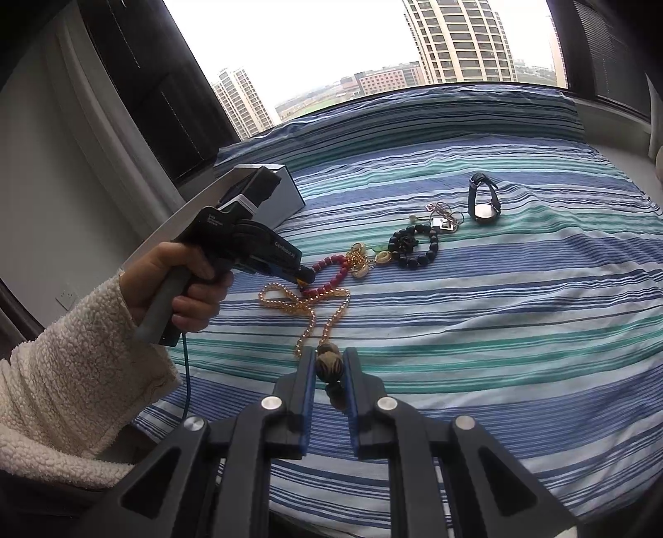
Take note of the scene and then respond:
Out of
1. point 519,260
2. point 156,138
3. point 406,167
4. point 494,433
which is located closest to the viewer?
point 494,433

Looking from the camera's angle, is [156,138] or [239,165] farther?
[156,138]

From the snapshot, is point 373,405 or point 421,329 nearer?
point 373,405

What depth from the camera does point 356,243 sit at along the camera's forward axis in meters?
0.360

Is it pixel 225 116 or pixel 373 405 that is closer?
pixel 373 405

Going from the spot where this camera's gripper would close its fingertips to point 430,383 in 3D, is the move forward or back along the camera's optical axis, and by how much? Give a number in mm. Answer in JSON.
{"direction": "forward", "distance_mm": 77}

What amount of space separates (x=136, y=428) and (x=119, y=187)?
3.252 ft

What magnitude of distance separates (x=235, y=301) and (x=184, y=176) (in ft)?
3.191

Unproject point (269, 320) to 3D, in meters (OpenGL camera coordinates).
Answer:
(-0.080, -0.047, -0.337)

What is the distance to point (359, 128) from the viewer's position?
0.592 metres

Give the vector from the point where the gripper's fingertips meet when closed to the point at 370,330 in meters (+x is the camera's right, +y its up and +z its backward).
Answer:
(0.045, -0.012, -0.140)

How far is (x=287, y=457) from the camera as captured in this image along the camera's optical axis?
0.063m

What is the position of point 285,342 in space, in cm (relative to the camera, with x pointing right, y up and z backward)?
(-5.1, -6.8, -30.1)

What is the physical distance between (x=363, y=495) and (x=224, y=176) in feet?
2.546

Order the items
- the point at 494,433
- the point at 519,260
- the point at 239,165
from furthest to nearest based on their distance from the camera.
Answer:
the point at 239,165, the point at 519,260, the point at 494,433

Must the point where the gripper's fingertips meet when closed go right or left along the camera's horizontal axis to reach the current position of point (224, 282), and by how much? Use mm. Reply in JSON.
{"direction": "left", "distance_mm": 103}

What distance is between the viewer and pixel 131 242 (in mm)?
990

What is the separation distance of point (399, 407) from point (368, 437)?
0.55 inches

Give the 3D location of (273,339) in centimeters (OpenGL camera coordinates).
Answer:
(-6.8, -6.8, -31.2)

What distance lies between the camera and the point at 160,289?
0.653ft

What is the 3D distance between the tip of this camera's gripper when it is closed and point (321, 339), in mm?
158

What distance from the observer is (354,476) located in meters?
0.173

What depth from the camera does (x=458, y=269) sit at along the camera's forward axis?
27.4 cm

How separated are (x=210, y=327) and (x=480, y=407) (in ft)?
1.236

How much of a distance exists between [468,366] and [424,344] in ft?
0.162

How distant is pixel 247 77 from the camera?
0.646 metres

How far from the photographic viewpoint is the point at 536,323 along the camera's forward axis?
19.1 centimetres
